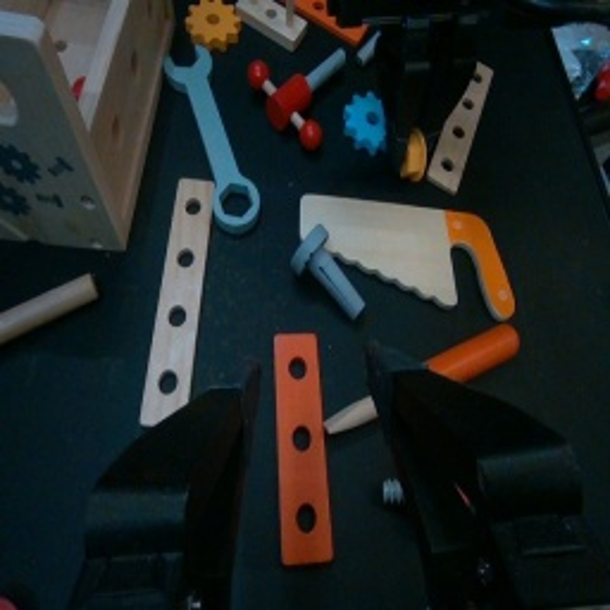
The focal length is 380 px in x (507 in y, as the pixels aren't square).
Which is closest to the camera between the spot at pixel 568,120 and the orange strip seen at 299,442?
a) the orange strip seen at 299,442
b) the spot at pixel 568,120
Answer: a
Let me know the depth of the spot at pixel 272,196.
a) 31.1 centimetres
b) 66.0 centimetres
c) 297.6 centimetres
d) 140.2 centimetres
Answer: a
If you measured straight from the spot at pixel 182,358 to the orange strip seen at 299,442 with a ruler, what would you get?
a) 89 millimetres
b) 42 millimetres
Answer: a
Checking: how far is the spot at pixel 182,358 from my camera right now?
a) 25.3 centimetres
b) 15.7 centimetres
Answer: a
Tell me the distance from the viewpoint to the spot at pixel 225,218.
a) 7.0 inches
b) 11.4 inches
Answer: b
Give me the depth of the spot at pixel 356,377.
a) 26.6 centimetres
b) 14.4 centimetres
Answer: a
